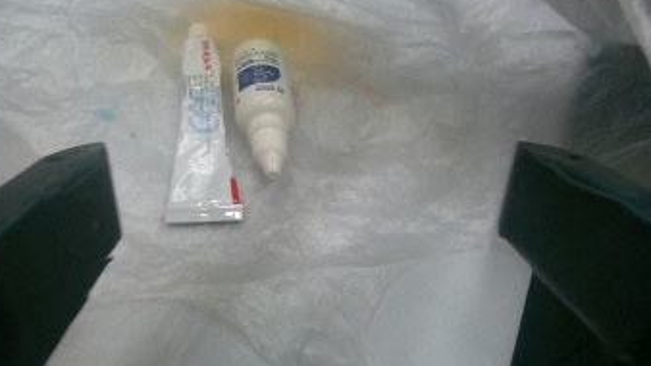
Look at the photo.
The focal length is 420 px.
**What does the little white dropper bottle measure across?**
Roughly 2.9 centimetres.

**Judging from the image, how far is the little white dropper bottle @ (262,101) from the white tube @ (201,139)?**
Roughly 3.6 centimetres.

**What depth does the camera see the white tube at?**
Roughly 20.8 centimetres.

